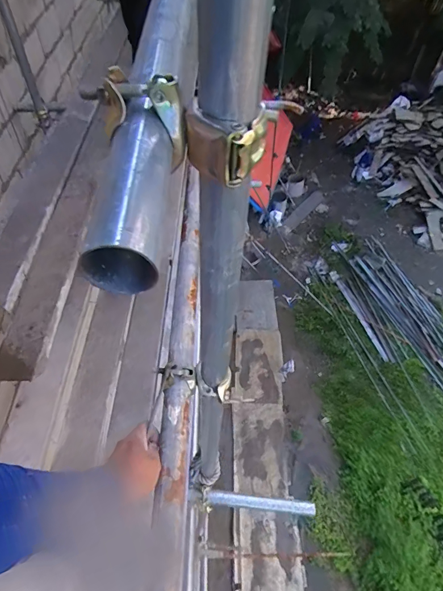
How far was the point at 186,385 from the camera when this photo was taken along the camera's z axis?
0.676 meters

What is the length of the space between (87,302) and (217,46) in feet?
5.240

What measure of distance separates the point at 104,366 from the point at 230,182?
1426mm

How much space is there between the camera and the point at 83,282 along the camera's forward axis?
1723mm

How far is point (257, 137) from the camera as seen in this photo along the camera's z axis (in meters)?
0.298

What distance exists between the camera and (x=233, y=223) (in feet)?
1.201

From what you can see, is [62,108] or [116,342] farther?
[62,108]

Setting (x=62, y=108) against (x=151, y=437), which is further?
(x=62, y=108)

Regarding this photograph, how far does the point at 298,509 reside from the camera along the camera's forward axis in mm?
1364

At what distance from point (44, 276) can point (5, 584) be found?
1087 mm

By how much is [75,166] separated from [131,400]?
1.103 metres

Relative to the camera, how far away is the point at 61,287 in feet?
4.562

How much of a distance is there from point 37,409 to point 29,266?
0.540m

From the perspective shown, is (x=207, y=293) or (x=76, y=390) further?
(x=76, y=390)

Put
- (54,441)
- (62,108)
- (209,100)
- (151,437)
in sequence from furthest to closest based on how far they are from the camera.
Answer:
(62,108)
(54,441)
(151,437)
(209,100)

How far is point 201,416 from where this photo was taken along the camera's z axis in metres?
1.346

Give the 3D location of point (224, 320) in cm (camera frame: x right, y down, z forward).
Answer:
(0.3, 3.4, 51.7)

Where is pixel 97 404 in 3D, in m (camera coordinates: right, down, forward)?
(-0.477, 0.418, 1.479)

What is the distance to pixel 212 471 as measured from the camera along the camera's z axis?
1315 mm

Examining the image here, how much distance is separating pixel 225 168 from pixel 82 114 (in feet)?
7.437

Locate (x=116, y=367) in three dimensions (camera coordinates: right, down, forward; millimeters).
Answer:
(-434, 297, 1592)

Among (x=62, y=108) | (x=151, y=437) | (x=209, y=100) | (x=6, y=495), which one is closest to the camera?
(x=209, y=100)

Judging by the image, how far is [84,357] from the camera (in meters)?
1.607
